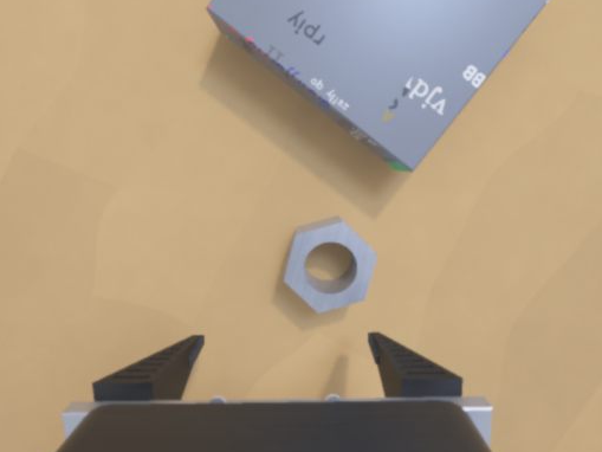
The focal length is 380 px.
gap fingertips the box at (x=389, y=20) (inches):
6
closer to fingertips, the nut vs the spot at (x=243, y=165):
nut
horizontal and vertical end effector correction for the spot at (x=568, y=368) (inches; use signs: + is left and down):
[-6, 1]
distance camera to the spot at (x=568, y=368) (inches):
8
